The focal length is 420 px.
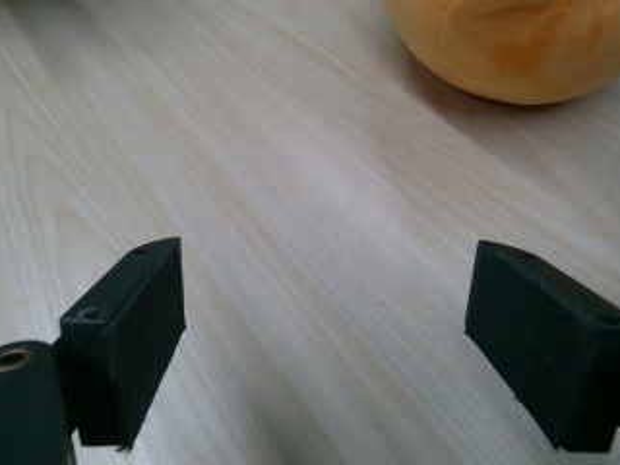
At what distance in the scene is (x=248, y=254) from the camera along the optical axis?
162 mm

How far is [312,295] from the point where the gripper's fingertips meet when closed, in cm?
4.4

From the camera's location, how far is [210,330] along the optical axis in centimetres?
14.6

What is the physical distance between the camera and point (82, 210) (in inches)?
6.83

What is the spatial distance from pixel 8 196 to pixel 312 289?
5.57 inches

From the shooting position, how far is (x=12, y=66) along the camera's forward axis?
0.230 meters

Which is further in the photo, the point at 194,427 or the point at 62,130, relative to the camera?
the point at 62,130

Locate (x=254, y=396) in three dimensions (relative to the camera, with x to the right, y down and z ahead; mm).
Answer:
(-18, 52, 134)

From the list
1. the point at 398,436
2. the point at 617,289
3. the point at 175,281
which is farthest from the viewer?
the point at 617,289

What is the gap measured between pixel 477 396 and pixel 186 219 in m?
0.123

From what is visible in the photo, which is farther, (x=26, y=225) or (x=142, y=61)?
(x=142, y=61)

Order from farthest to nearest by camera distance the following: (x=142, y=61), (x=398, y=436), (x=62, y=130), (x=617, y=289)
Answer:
(x=142, y=61) > (x=62, y=130) > (x=617, y=289) > (x=398, y=436)

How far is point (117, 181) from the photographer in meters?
0.182

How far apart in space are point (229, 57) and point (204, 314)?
0.500 feet

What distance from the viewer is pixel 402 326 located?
14.7 centimetres

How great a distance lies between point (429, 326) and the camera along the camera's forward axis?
147mm

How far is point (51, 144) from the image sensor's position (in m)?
0.195

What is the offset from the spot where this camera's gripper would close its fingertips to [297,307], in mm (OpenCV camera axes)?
(-7, 20, 38)

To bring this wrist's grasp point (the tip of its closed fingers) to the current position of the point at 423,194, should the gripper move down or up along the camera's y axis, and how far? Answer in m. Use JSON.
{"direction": "up", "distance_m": 0.022}

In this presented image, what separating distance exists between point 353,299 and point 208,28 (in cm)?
19.1

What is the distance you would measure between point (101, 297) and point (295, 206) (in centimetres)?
11.1

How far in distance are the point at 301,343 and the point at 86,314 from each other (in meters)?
0.088

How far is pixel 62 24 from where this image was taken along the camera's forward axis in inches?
9.97

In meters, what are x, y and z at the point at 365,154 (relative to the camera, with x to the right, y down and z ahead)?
(0.025, -0.035, 0.192)

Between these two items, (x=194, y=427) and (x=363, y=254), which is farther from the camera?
(x=363, y=254)

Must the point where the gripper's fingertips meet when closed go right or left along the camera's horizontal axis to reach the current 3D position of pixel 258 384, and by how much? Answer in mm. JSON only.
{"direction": "left", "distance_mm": 19}

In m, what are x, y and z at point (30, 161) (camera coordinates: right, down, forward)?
(-0.132, -0.033, 0.189)
